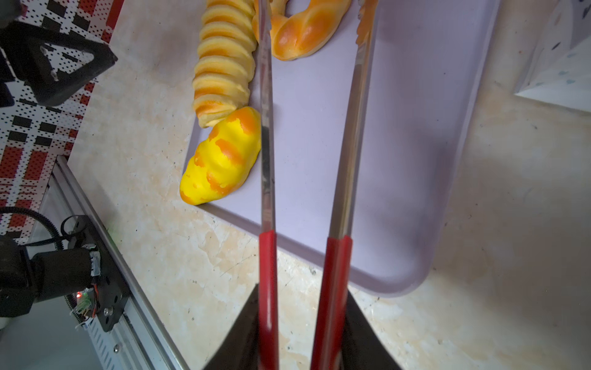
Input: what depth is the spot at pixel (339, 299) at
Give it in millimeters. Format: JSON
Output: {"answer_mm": 65}
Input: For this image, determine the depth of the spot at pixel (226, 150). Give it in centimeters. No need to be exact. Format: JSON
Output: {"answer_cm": 19}
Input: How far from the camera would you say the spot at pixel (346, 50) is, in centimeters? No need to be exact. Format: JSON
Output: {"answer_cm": 19}
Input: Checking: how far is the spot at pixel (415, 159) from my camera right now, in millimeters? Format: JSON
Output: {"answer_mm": 154}
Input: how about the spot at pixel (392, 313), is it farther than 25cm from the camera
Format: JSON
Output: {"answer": false}
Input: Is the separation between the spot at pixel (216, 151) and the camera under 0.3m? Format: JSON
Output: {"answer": true}
